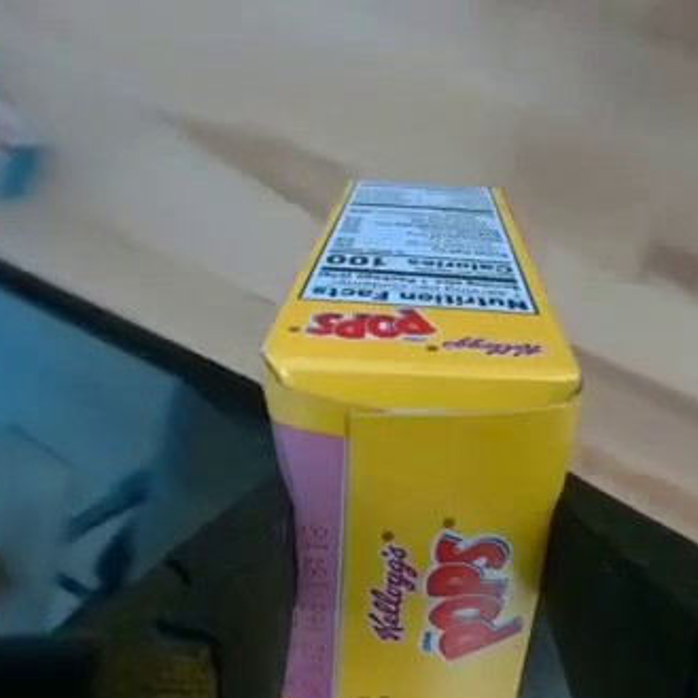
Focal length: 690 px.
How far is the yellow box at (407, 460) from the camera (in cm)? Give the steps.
True size ~ 3.8 cm
Opposite edges: (277, 455), (567, 467)
Apparent size = sqrt((567 - 277)**2 + (467 - 455)**2) = 290 px
Depth = focal length * true size / apparent size = 690 * 3.8 / 290 = 9.0 cm
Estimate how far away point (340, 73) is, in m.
0.30
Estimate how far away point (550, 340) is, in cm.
9.6
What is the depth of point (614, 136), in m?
0.27
